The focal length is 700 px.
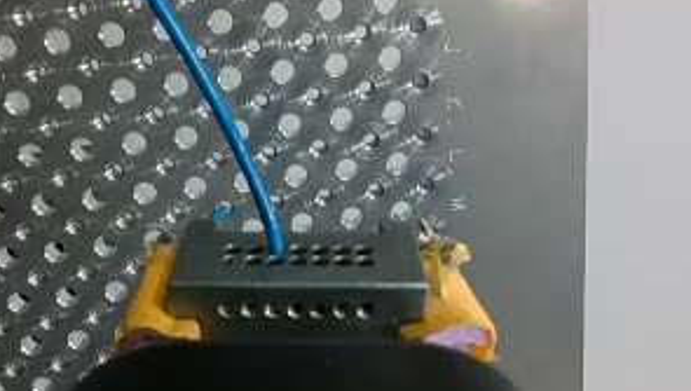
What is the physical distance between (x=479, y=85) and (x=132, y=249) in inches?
6.31

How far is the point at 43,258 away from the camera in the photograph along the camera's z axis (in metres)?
0.29

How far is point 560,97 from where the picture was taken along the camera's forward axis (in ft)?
0.99

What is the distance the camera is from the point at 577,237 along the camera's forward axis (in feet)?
1.06

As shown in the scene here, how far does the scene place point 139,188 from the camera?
0.940ft

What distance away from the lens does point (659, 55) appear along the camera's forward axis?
12.42 inches

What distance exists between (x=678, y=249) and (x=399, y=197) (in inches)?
5.53

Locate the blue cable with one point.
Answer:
[202, 78]

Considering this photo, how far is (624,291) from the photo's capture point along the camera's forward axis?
1.140ft

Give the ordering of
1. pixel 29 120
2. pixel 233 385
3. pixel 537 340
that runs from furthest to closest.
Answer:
1. pixel 537 340
2. pixel 29 120
3. pixel 233 385

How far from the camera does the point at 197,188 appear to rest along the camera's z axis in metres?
0.28

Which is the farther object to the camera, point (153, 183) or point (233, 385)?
point (153, 183)

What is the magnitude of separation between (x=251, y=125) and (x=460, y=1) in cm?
9.7

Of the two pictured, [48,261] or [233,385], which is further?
[48,261]

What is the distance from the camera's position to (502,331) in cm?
33.5

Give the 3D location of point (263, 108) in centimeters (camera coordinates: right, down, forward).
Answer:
(-3.4, -3.6, 29.7)

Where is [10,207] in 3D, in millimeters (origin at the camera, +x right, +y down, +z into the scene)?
(-136, 5, 279)

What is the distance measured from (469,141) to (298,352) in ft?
0.75

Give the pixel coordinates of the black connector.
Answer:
(293, 261)
